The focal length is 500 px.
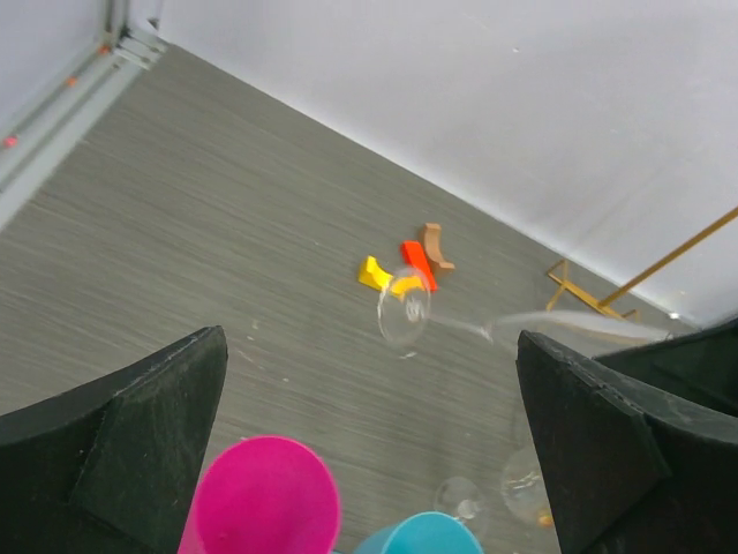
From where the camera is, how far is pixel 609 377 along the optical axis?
102 millimetres

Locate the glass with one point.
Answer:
[404, 309]

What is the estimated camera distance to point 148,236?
1.705 ft

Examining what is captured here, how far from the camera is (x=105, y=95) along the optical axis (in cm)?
59.4

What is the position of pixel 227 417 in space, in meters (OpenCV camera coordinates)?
(-0.130, 0.129, 0.459)

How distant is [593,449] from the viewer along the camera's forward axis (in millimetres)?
97

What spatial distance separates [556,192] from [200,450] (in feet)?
2.60

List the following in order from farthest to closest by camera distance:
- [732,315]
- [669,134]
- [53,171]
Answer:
[732,315] → [669,134] → [53,171]

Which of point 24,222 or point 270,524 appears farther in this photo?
point 24,222

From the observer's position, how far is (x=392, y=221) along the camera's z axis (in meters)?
0.71

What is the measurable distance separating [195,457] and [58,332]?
1.236ft

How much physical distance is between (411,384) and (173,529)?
1.563 ft

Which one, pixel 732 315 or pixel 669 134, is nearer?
pixel 669 134

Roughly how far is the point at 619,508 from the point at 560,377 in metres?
0.03

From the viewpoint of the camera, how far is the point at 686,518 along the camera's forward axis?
6.8cm

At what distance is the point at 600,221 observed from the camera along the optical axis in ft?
2.79

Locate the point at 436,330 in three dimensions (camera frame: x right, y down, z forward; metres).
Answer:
(0.087, 0.069, 0.640)

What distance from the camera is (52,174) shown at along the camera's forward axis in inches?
19.91
